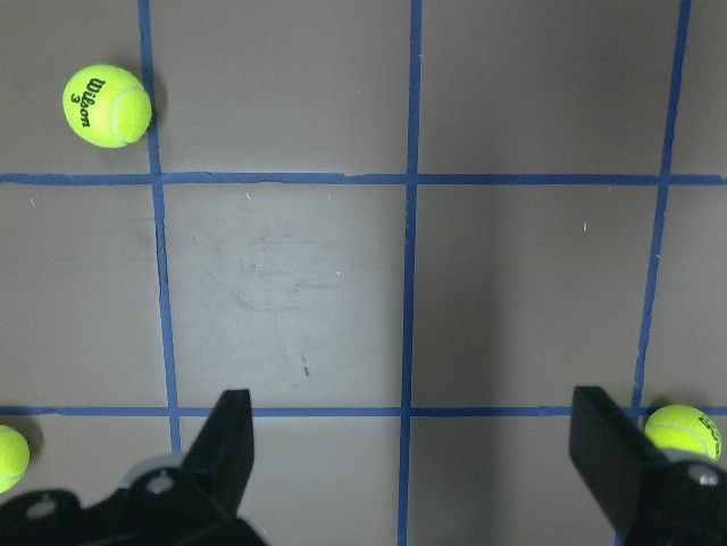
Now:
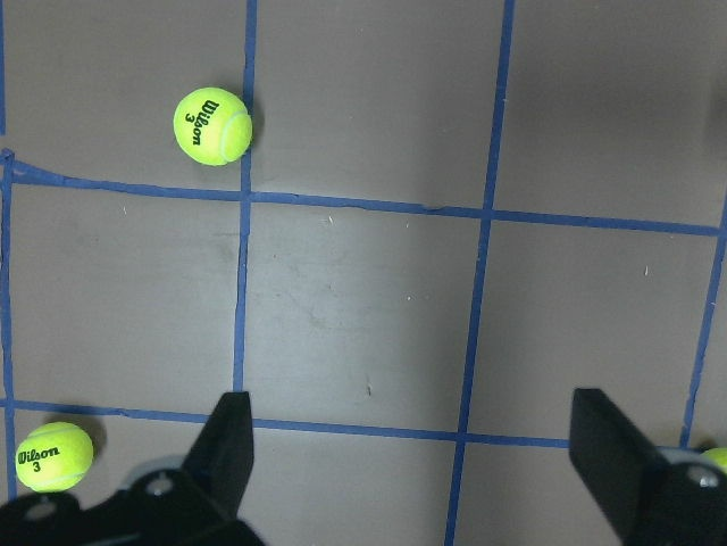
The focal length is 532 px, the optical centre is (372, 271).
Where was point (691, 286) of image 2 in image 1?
[633, 239]
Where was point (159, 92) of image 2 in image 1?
[53, 74]
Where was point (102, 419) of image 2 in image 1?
[37, 418]
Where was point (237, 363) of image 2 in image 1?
[168, 352]
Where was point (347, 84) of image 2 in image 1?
[250, 51]
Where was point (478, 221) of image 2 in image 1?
[404, 187]
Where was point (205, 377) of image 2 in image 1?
[136, 369]
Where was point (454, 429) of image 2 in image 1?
[398, 404]
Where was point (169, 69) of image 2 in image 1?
[61, 49]
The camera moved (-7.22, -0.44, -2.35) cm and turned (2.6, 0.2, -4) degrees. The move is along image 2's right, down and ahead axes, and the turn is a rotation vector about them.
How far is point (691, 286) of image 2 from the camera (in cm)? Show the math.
Match in image 1: (633, 239)
Lens distortion: small
With the camera's turn undone = (633, 239) rotated by (-2.6, -0.2, 4) degrees = (631, 281)
Parallax in x = 631 - 691 = -60 px
Pixels from centre = 631 - 372 = 259 px
Depth = (focal length * move right - pixels from centre * move ahead) / parallax = (532 * (-7.22) - 259 * (-2.35)) / (-60) = (-3841.04 - (-608.65)) / (-60) = -3232.39 / (-60) = 53.9 cm
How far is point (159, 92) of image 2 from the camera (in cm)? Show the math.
Match in image 1: (53, 74)
Lens distortion: small
With the camera's turn undone = (53, 74) rotated by (-2.6, -0.2, 4) degrees = (69, 79)
Parallax in x = 69 - 159 = -90 px
Pixels from centre = 69 - 372 = -303 px
Depth = (focal length * move right - pixels from centre * move ahead) / parallax = (532 * (-7.22) - (-303) * (-2.35)) / (-90) = (-3841.04 - 712.05) / (-90) = -4553.09 / (-90) = 50.6 cm
